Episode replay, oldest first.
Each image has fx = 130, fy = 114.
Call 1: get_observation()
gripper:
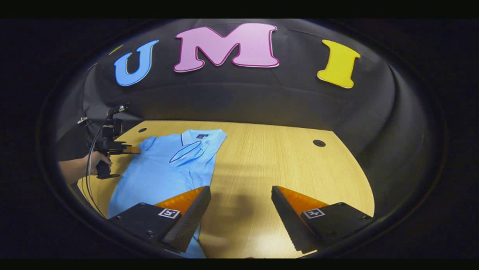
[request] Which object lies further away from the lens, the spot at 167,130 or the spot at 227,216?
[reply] spot at 167,130
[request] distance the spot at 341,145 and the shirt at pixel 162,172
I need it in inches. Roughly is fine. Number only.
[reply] 26
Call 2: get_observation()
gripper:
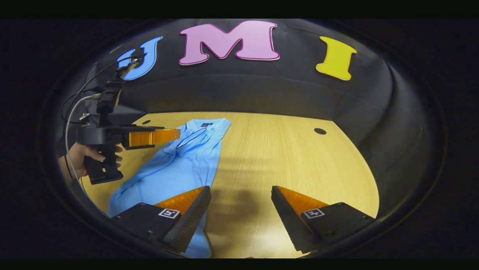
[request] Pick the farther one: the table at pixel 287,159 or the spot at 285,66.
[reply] spot at 285,66
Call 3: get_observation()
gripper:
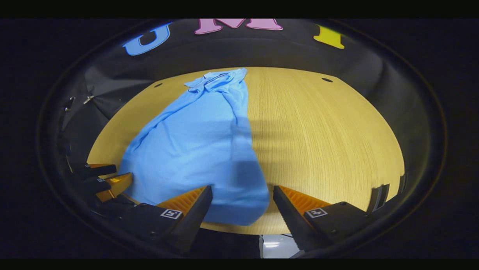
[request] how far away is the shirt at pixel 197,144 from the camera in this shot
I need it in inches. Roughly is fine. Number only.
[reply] 9
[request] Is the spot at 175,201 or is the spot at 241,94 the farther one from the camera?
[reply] spot at 241,94
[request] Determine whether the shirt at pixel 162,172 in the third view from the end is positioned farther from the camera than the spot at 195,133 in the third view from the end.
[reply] No
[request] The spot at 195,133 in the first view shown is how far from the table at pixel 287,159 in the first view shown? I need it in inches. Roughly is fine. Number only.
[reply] 14
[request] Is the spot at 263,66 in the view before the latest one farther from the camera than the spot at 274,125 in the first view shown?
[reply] No
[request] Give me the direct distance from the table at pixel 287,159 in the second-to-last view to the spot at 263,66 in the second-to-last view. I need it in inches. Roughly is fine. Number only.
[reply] 15
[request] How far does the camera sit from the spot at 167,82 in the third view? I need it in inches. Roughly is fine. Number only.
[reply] 23
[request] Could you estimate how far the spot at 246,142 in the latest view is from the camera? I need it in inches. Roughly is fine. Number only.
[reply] 8
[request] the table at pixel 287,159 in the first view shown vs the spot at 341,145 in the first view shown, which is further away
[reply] spot at 341,145 in the first view shown
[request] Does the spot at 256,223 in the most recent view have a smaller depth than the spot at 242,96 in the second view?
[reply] Yes
